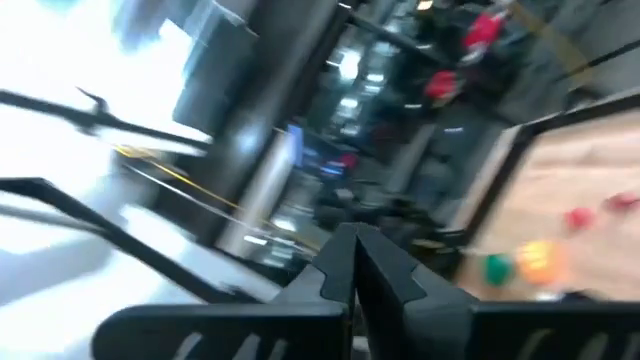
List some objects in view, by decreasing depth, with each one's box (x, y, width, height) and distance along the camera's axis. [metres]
- red object: [425, 71, 31, 29], 2.474 m
- red object: [463, 13, 40, 35], 2.118 m
- green object: [485, 254, 29, 33], 0.551 m
- orange ball: [516, 240, 50, 45], 0.477 m
- red object: [565, 207, 30, 24], 0.461 m

